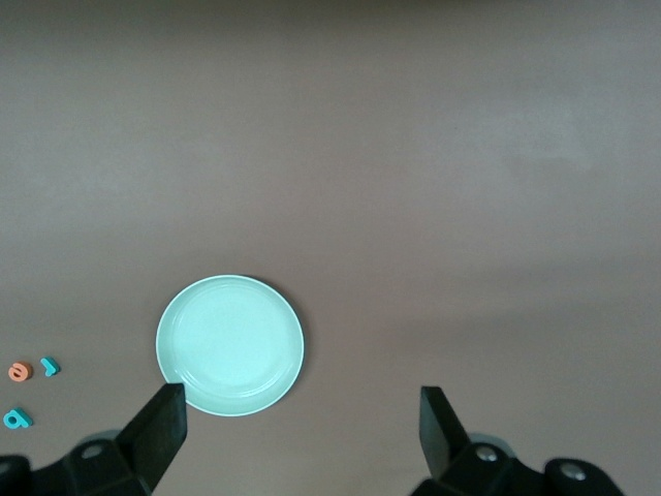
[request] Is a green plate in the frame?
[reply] yes
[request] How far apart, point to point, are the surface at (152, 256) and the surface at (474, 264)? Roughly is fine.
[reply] Close to 0.45m.
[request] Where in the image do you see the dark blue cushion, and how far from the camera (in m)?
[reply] There isn't a dark blue cushion in this view.
